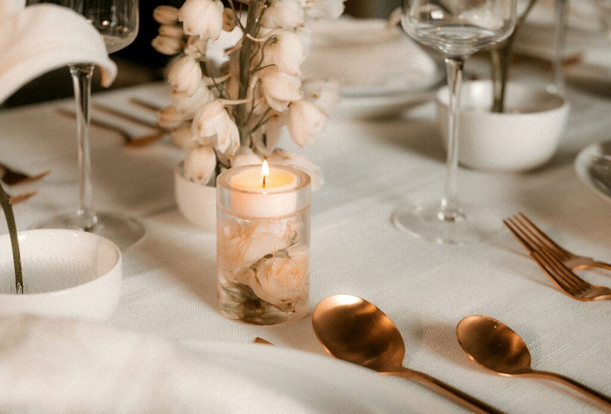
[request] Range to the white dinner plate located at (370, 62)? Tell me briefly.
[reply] The range from the camera to the white dinner plate located at (370, 62) is 92.3 cm.
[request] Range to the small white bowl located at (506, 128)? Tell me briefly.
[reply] The range from the camera to the small white bowl located at (506, 128) is 76.6 cm.
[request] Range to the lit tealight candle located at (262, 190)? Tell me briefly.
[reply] The range from the camera to the lit tealight candle located at (262, 190) is 55.7 cm.
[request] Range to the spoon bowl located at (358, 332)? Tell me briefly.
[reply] The range from the camera to the spoon bowl located at (358, 332) is 55.2 cm.
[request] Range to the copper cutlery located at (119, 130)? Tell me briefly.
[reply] The range from the camera to the copper cutlery located at (119, 130) is 86.6 cm.
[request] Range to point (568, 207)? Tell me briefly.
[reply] The range from the camera to point (568, 207) is 73.0 cm.
